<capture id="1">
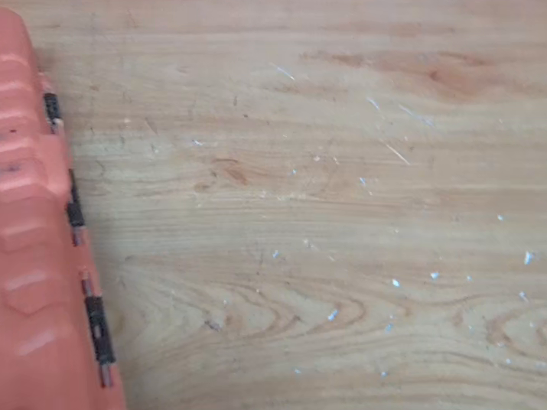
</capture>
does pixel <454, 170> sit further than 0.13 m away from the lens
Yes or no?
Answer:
Yes
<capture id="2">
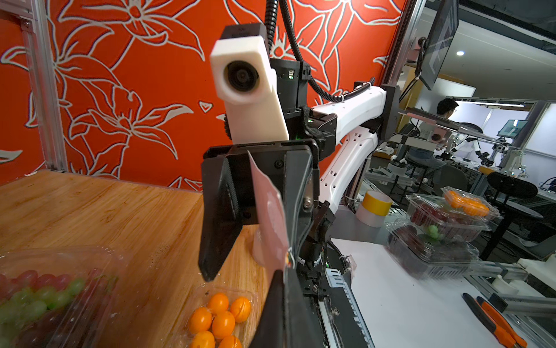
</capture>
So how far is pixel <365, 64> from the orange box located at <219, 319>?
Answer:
0.750 m
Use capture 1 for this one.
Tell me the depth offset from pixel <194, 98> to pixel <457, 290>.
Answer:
-0.081 m
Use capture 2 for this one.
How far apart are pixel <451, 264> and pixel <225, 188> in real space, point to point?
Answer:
0.621 m
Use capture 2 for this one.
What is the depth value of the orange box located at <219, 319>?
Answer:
0.286 m
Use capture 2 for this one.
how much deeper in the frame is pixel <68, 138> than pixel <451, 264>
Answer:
0.136 m
